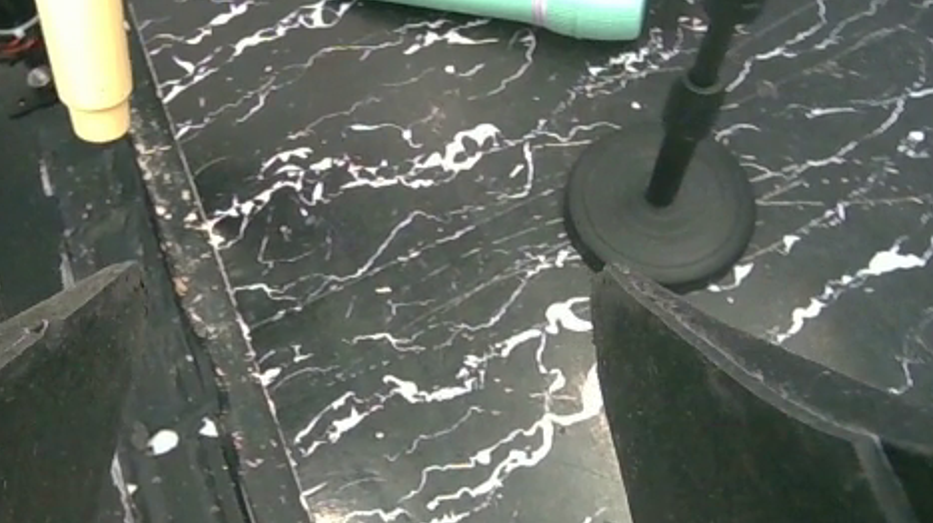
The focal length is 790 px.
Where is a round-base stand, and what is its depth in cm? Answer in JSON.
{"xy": [684, 242], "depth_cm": 44.7}
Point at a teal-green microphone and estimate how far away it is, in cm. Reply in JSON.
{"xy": [582, 2], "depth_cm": 50.4}
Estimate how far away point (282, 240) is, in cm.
51.3
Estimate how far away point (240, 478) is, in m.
0.458
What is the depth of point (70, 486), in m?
0.111
